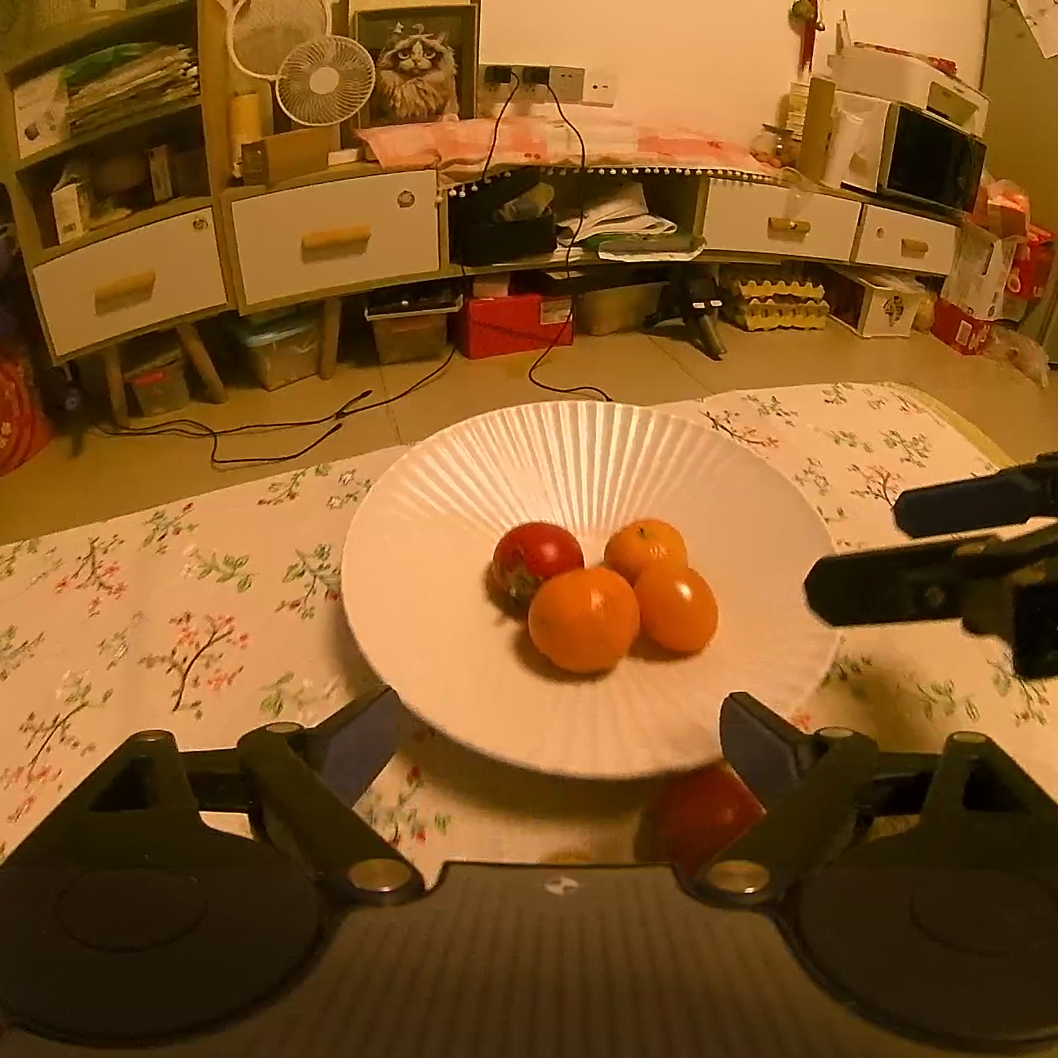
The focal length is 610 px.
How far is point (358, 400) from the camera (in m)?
1.05
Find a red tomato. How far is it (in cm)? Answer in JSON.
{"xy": [531, 554], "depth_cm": 25.0}
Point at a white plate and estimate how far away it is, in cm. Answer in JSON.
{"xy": [580, 466], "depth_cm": 31.6}
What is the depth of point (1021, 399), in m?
1.35
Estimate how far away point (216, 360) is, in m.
1.02
